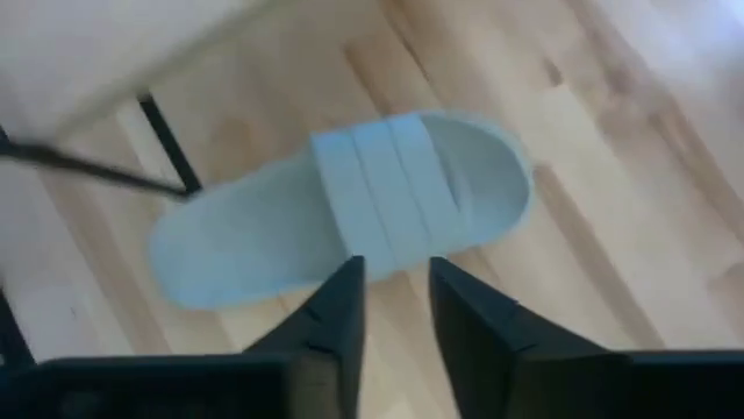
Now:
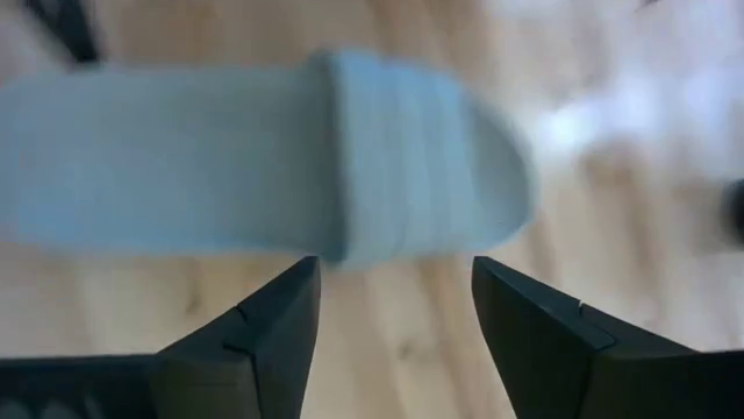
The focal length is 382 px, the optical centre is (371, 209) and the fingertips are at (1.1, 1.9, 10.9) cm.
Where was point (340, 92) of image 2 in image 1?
[319, 166]
